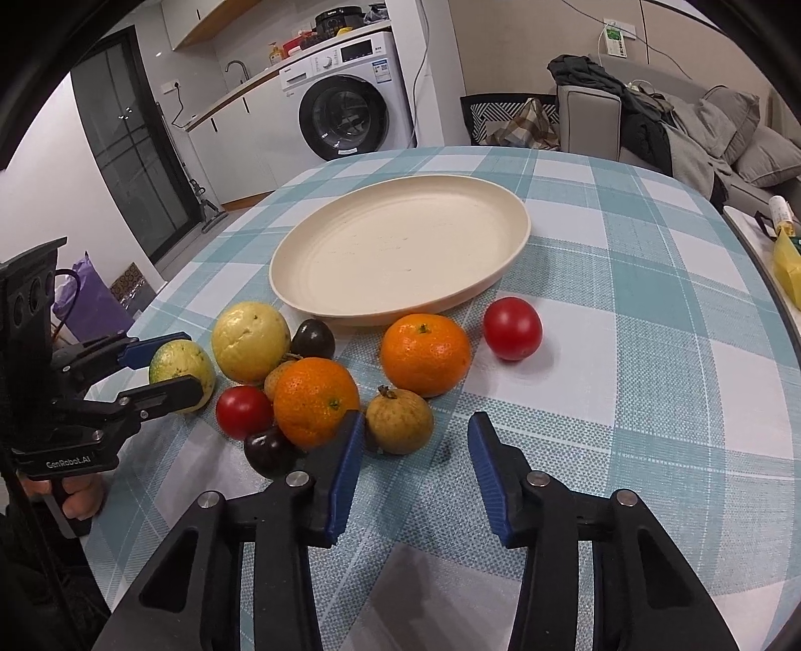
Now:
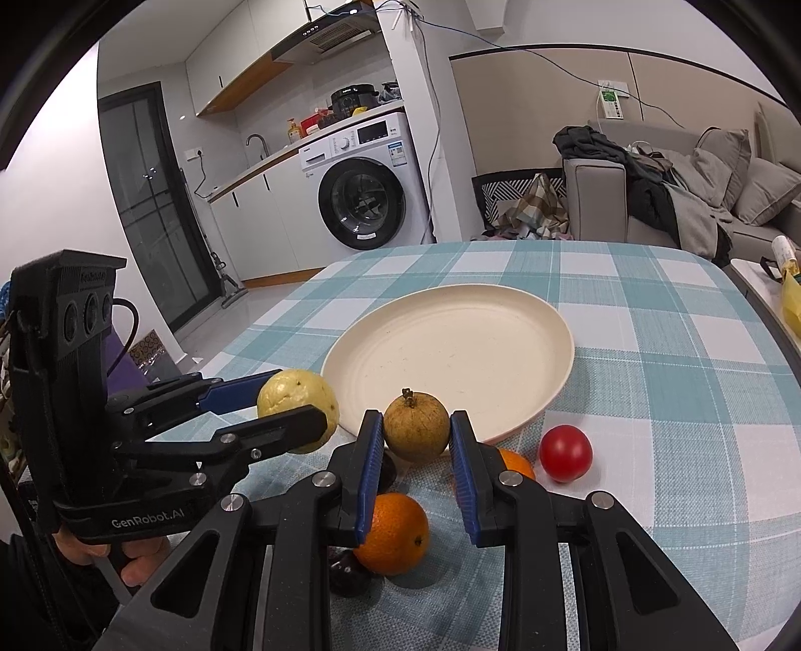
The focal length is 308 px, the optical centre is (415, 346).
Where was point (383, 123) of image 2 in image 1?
[368, 42]
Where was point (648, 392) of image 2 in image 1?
[614, 286]
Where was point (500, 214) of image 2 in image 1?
[488, 134]
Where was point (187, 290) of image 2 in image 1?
[167, 221]
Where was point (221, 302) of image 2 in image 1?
[201, 227]
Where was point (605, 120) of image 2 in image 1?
[606, 56]
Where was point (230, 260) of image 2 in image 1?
[209, 184]
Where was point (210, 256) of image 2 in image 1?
[189, 183]
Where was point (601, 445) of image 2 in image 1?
[556, 329]
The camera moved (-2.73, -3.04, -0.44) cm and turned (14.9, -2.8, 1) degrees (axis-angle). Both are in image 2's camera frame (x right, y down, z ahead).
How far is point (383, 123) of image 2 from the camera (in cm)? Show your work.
Match in image 1: (368, 42)
Lens distortion: too large to triangulate
Depth ≈ 105.8 cm
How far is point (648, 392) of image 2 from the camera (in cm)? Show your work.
Match in image 1: (614, 286)
Lens distortion: too large to triangulate
Depth ≈ 17.1 cm
